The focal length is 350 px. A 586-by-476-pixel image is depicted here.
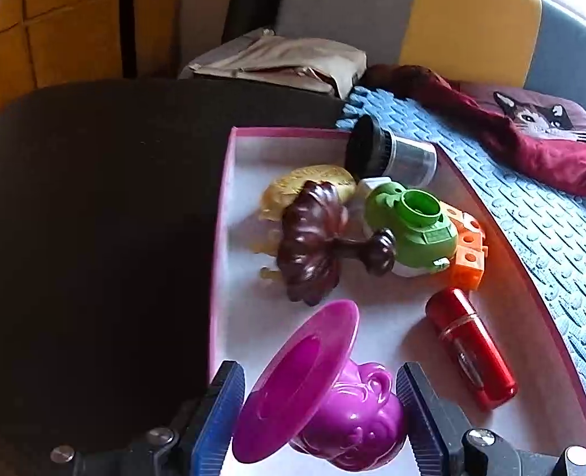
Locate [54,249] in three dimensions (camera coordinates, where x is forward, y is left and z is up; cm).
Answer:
(23.0, 19.0, -0.3)

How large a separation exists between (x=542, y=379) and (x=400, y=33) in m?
0.969

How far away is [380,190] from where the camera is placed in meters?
0.225

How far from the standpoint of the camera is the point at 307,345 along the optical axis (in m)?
0.104

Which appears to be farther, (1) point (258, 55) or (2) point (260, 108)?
(1) point (258, 55)

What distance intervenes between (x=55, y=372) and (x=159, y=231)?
0.416ft

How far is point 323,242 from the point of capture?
0.170m

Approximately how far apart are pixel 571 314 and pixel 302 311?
21.7 centimetres

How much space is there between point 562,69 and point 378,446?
1168 millimetres

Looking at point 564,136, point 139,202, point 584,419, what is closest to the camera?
point 584,419

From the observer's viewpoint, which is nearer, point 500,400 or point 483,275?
point 500,400

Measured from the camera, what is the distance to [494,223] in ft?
0.728

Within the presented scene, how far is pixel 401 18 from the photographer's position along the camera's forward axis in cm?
81.3

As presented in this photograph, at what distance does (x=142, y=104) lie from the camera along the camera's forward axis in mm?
433

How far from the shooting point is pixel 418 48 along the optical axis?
0.845 m

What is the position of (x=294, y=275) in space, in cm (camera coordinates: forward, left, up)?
(16.3, -0.1, -1.7)

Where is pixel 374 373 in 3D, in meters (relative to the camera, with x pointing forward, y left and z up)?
(0.097, -0.024, -0.041)

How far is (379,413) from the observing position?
0.283 feet

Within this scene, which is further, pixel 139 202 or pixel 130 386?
pixel 139 202

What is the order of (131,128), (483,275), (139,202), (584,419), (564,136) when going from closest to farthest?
(584,419), (483,275), (139,202), (131,128), (564,136)

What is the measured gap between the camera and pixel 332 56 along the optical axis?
642 mm

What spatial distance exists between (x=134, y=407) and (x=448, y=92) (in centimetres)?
52.5

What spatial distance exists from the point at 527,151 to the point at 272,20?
0.919 metres
